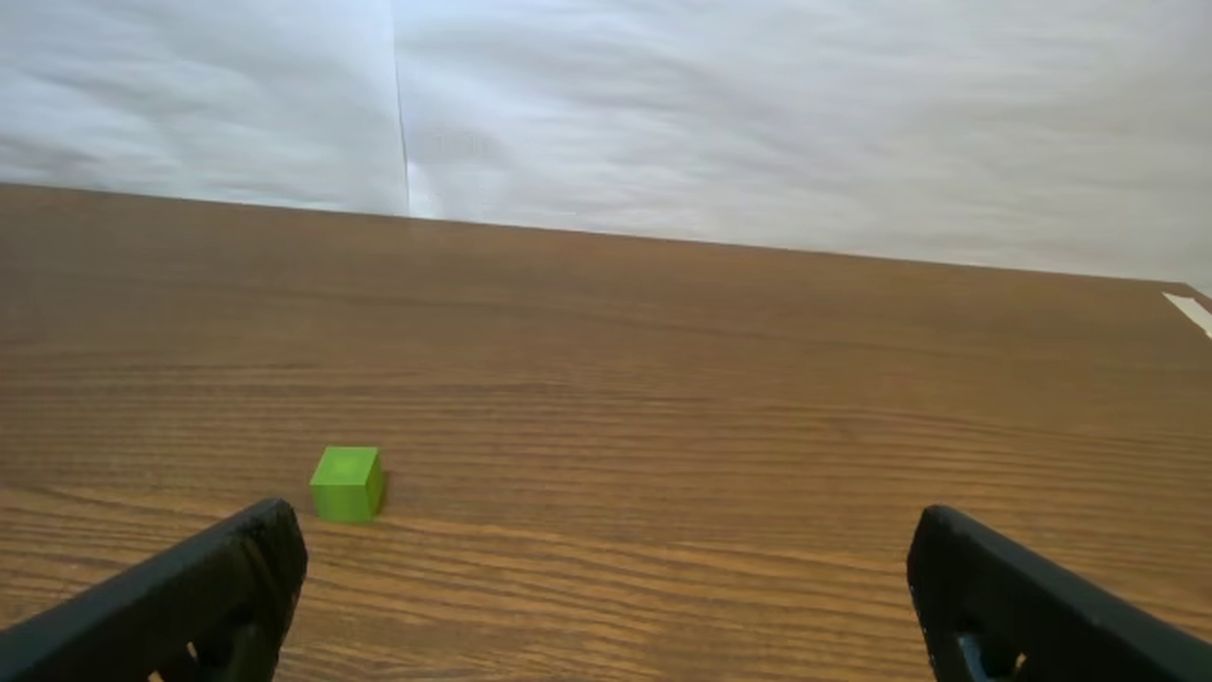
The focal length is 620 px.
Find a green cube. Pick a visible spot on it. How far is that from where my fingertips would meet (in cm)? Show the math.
Where the fingertips would meet: pixel (605, 538), depth ≈ 9.9 cm
Green cube: pixel (349, 482), depth ≈ 30.0 cm
Ahead = object depth − fingertip depth = 30.0 − 9.9 = 20.1 cm
Right of the fingertips ≈ -12.3 cm
Down from the fingertips ≈ 3.5 cm
Straight-line distance = √(ahead² + right² + down²) = √(20.1² + (-12.3)² + 3.5²) = 23.8 cm
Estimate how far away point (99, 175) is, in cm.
63.9
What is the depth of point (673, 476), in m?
0.35
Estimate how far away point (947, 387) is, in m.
0.45
